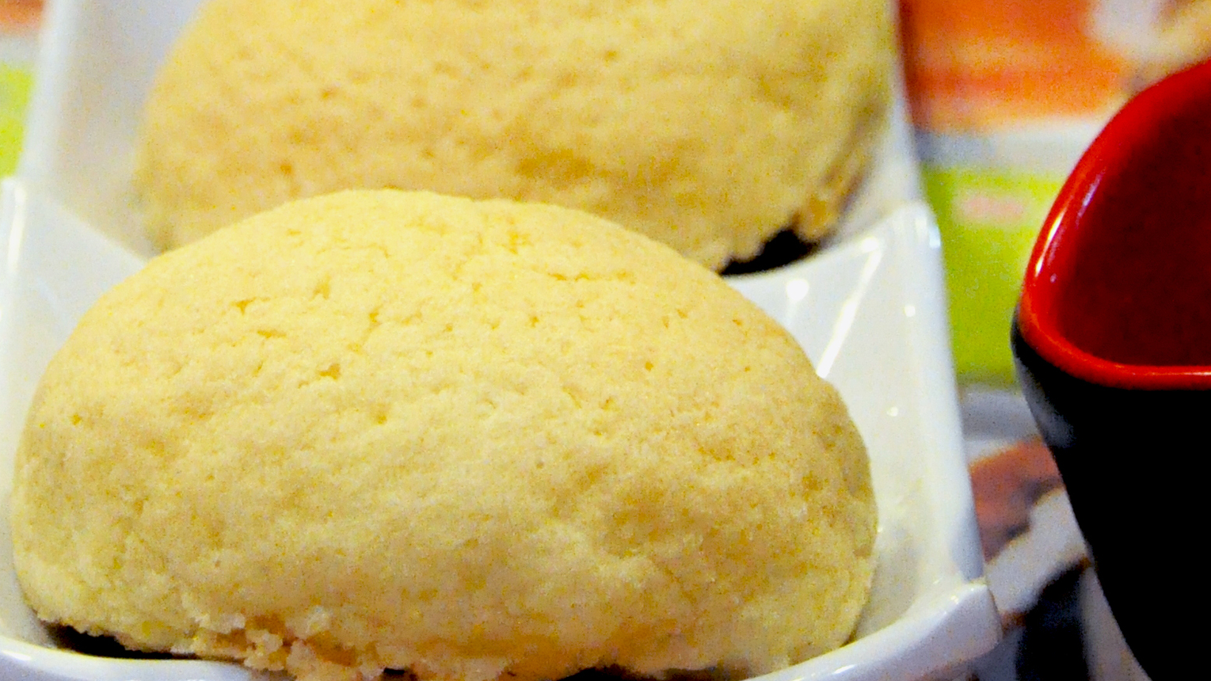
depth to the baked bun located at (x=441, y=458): 23.5 cm
